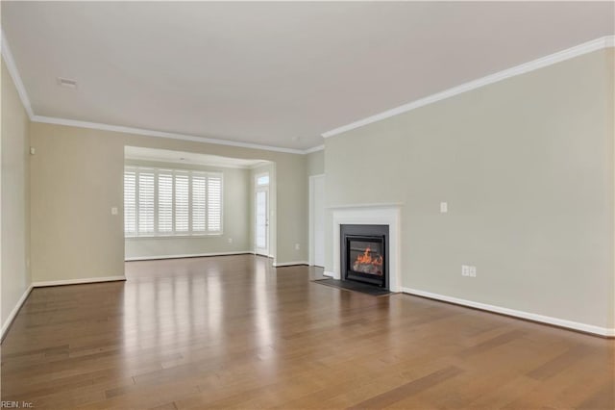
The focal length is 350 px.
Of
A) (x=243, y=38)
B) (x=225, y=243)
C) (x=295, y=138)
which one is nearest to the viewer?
(x=243, y=38)

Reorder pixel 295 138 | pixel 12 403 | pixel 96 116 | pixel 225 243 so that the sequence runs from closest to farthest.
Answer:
pixel 12 403 < pixel 96 116 < pixel 295 138 < pixel 225 243

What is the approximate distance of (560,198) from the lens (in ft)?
11.2

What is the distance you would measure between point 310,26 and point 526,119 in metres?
2.49

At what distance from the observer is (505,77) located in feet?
12.6

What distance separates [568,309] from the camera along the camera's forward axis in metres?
3.35

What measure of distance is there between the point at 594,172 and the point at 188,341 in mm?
3971

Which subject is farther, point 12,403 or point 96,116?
point 96,116

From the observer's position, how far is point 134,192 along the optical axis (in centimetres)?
882

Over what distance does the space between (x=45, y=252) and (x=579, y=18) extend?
7233 millimetres

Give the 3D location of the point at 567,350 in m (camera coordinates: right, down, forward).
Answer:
(2.09, 1.17, 2.81)

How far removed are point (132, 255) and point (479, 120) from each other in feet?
27.1

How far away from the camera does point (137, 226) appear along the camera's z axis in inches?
349

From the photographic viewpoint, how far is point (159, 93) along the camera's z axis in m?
4.41

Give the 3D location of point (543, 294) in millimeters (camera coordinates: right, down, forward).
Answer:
(2380, 907, 3523)

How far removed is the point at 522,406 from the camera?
78.5 inches

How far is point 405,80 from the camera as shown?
13.3 ft

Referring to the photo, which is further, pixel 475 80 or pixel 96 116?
pixel 96 116

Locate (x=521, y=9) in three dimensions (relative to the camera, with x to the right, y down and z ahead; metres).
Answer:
(1.64, -1.50, 2.68)

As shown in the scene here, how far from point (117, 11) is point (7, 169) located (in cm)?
210

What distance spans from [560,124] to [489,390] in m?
2.68

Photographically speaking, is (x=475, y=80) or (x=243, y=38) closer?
(x=243, y=38)

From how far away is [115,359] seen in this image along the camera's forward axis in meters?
2.67
